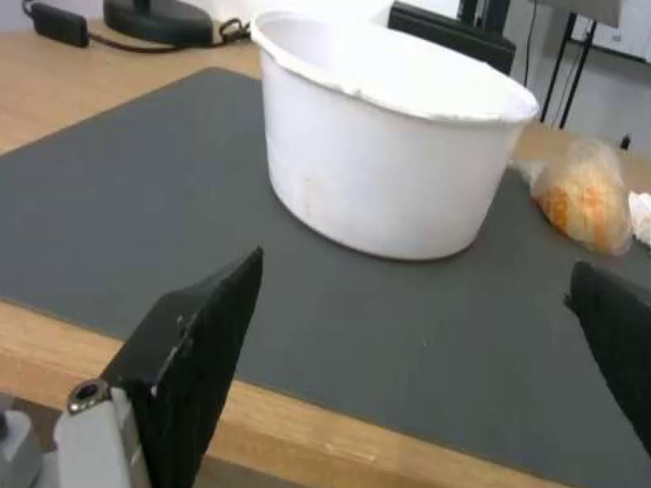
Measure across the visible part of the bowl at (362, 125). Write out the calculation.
Real size ≈ 17.4 cm
Opposite edges: (261, 76), (496, 190)
Apparent size = √((496 - 261)² + (190 - 76)²) = 261 px
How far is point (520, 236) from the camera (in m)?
0.364
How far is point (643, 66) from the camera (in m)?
2.651
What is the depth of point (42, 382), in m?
0.171
